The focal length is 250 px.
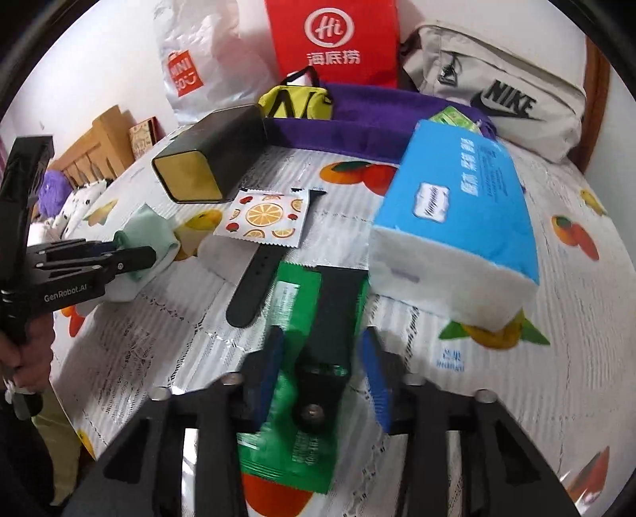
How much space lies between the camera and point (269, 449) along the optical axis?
0.313ft

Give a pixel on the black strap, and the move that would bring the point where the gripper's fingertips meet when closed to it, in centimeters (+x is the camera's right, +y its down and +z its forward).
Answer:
(254, 290), offset (-4.4, -2.4, 2.0)

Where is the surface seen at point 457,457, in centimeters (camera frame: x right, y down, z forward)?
(6.8, 9.5, 8.2)

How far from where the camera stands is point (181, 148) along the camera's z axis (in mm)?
176

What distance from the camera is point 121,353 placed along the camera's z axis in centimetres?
12.9

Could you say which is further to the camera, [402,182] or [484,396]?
[402,182]

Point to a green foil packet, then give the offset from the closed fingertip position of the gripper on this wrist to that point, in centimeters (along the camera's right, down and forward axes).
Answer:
(294, 448), offset (-1.5, 5.0, -3.4)

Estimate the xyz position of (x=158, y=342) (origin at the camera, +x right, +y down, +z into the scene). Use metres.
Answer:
(-0.113, 0.049, 0.135)

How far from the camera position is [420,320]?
131 millimetres

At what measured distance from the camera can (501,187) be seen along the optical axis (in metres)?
0.109

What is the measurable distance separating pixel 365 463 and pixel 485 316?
100 millimetres

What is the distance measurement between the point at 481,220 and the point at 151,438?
5.94 inches

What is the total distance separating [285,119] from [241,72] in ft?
0.799

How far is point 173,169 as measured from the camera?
19.0 cm

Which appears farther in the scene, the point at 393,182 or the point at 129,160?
the point at 129,160

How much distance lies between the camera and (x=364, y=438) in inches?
3.85

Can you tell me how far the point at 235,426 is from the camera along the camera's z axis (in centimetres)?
6.1

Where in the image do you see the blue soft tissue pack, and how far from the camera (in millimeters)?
(461, 223), 97 millimeters

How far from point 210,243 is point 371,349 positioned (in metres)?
0.151

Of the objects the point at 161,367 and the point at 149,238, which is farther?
the point at 149,238
